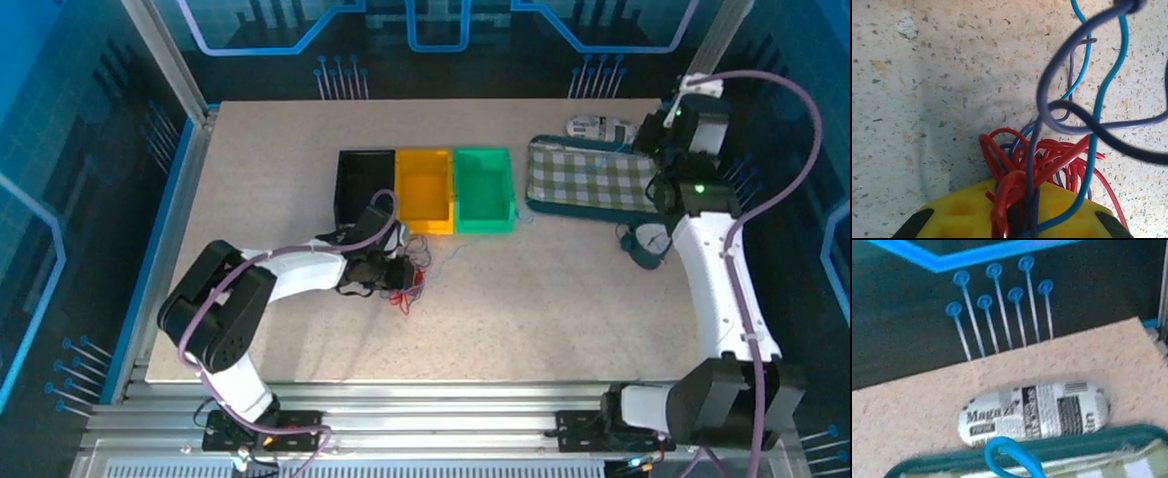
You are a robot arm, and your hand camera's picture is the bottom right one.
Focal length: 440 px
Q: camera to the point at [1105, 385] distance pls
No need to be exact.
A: 0.51m
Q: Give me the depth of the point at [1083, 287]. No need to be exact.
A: 0.53m
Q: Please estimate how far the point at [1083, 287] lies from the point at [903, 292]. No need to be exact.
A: 0.21m
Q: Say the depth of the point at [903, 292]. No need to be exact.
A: 0.49m
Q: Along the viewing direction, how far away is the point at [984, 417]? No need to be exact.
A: 0.47m
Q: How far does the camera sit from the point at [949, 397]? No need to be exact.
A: 0.54m
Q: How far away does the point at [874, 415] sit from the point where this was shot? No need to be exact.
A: 0.54m
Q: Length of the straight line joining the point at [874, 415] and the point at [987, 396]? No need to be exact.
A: 0.15m
